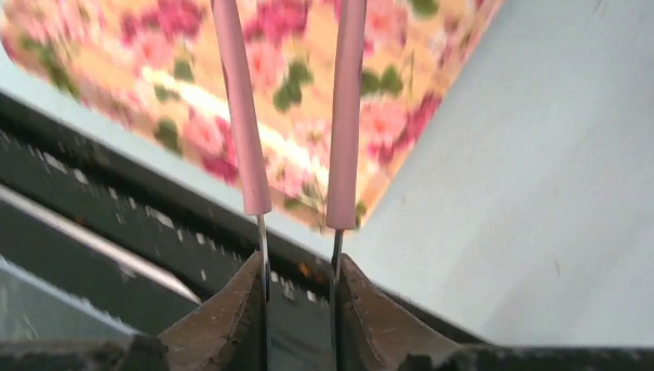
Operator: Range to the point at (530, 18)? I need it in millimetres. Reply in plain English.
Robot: About 289 mm from the camera.
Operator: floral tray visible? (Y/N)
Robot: Y
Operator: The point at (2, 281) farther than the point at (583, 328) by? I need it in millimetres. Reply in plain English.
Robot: Roughly 66 mm farther from the camera.
